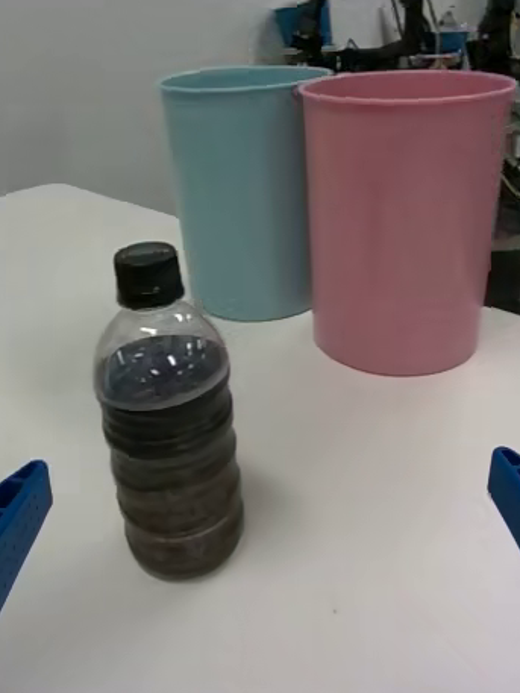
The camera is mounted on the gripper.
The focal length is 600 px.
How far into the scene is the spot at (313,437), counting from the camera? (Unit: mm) Maybe 436 mm.
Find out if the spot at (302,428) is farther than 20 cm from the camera Yes.
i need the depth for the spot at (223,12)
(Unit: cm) It's 183.6 cm away.
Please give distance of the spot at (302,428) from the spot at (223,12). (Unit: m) Somewhere around 1.800 m.
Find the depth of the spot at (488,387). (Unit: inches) Maybe 18.7 in.
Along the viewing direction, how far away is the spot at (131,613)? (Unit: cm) Depth: 32.4 cm.
